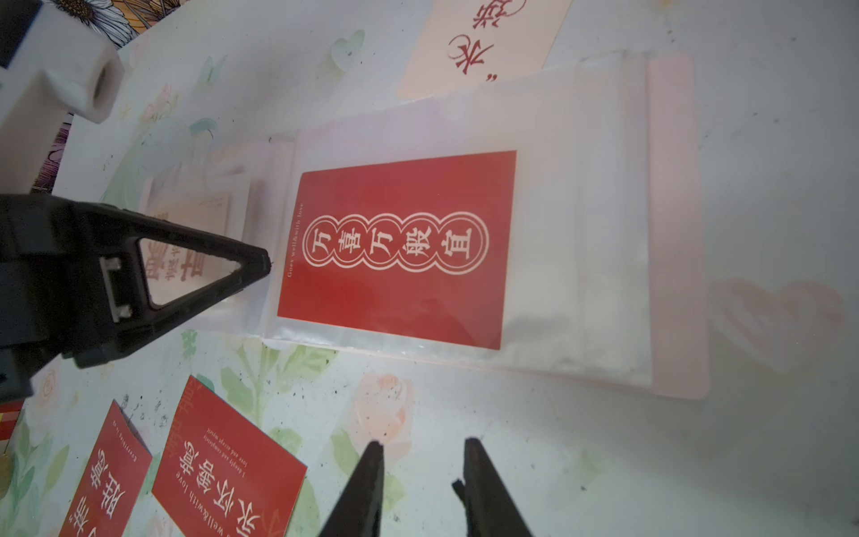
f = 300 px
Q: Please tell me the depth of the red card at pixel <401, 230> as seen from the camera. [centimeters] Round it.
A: ~18cm
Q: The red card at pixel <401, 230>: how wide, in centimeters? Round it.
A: ~10cm
